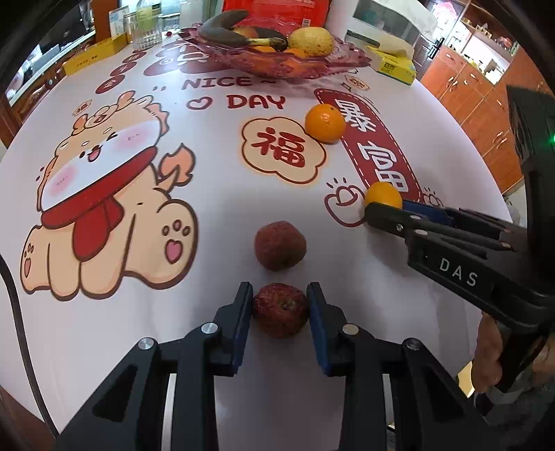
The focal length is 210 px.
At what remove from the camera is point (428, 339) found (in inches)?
5.42

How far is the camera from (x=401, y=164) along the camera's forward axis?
0.216m

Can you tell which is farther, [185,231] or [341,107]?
[341,107]

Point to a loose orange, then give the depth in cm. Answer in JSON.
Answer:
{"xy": [325, 123], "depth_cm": 17.5}

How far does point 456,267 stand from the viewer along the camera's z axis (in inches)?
2.44

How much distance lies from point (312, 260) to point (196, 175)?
0.362ft

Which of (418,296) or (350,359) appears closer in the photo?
(350,359)

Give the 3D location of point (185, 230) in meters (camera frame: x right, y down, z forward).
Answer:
(-0.063, -0.004, 0.139)

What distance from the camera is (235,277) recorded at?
0.436 ft

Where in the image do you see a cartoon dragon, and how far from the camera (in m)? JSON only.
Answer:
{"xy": [101, 207], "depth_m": 0.130}

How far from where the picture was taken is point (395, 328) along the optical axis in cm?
13.7

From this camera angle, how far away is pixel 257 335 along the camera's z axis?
0.121m

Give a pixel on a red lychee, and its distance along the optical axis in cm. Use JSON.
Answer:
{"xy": [280, 308], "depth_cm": 10.2}

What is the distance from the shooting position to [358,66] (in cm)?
17.6

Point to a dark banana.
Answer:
(218,30)

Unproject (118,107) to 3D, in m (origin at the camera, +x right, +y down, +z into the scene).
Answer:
(-0.202, -0.163, 0.179)

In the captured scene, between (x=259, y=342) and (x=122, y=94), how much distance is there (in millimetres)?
344

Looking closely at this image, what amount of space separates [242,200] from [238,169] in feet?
0.098

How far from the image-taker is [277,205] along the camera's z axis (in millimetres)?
159

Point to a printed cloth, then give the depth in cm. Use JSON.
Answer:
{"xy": [215, 194], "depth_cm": 15.4}

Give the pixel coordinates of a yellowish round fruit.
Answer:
[310,41]

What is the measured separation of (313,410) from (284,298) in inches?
3.43
